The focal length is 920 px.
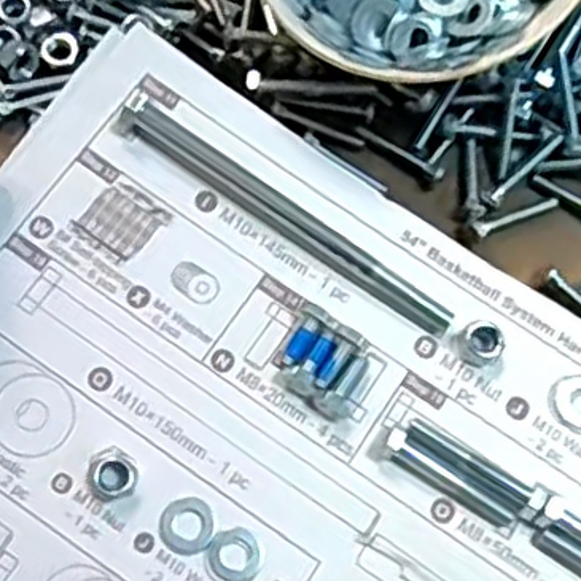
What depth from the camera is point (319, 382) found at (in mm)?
341

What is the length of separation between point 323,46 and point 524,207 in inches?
4.42

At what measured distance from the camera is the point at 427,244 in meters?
0.370

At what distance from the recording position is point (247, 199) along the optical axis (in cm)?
36.8

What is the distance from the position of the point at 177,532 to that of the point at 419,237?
0.149m

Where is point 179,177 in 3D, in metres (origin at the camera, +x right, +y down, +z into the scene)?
(-0.045, -0.045, 0.366)

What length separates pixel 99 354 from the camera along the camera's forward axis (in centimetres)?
34.0

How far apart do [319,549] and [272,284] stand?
0.102m

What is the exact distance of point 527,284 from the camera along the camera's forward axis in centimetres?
39.1

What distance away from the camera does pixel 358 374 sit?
1.133 ft

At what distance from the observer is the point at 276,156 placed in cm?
37.7

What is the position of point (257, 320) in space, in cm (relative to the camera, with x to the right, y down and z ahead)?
(-1.3, 1.2, 35.2)

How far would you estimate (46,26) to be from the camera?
0.399m

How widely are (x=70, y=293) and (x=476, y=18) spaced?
190 millimetres

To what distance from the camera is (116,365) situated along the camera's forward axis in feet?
1.114

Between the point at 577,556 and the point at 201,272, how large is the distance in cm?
17.3

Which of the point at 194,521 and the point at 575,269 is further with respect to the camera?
the point at 575,269

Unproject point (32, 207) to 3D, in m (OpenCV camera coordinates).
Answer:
(-0.100, -0.032, 0.352)

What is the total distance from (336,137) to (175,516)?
17.6 cm

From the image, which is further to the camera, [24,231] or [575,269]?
[575,269]
